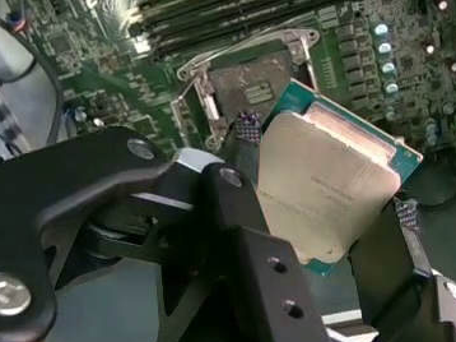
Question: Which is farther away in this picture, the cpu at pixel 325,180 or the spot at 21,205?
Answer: The cpu at pixel 325,180 is further.

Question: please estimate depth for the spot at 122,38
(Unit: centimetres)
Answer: Close to 36.5 centimetres.

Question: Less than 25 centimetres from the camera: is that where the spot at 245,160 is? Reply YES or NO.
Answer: YES

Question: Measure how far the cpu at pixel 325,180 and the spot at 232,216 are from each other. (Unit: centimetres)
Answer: Estimated: 5.4 centimetres.

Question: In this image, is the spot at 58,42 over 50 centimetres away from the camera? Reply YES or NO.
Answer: NO

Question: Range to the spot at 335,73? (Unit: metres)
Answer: That's 0.356 metres.

